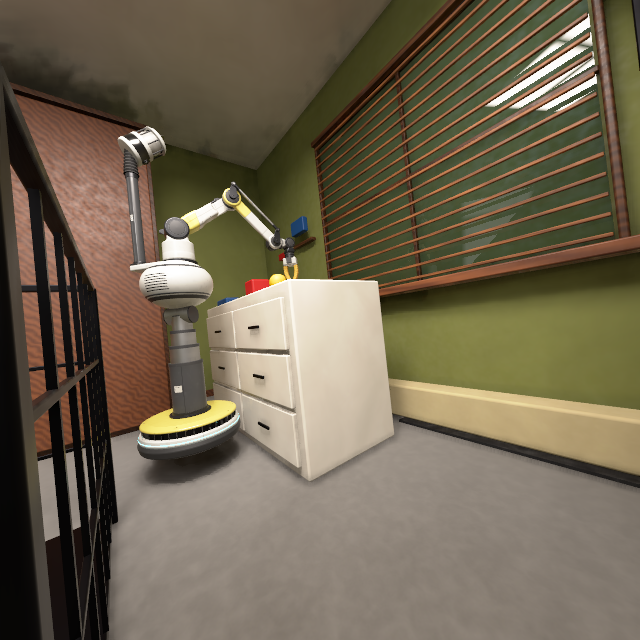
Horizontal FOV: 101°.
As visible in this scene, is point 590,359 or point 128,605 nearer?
point 128,605

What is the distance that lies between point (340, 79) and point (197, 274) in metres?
2.050

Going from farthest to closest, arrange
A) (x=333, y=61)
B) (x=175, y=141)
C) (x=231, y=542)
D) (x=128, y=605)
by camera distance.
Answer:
(x=175, y=141), (x=333, y=61), (x=231, y=542), (x=128, y=605)

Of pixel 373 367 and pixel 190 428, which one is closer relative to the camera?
pixel 190 428

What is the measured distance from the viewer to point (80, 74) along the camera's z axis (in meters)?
1.969

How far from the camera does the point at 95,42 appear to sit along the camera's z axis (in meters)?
1.772

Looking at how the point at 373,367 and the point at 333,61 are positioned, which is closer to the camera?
the point at 373,367

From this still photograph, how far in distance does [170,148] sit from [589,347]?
12.241 ft

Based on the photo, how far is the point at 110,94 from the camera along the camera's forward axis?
2.151 meters

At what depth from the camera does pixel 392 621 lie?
570mm

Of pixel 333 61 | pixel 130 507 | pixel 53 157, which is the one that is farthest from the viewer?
pixel 333 61

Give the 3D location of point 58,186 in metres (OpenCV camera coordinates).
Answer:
(-1.770, -0.904, 1.778)

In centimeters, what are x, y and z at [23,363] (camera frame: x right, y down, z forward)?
(-19.1, 2.8, 16.9)

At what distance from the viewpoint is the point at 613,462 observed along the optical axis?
94.0 cm

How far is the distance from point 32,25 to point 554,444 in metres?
3.663

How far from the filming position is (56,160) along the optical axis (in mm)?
1782

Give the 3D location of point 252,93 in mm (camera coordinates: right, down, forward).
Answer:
(-585, -1964, 2278)

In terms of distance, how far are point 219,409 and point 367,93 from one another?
2.279m

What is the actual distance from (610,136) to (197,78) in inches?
104.42

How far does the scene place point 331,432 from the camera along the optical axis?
3.864ft

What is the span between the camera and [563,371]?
118.6cm

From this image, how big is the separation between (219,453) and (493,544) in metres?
1.272

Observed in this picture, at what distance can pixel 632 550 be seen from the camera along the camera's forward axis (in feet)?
2.198
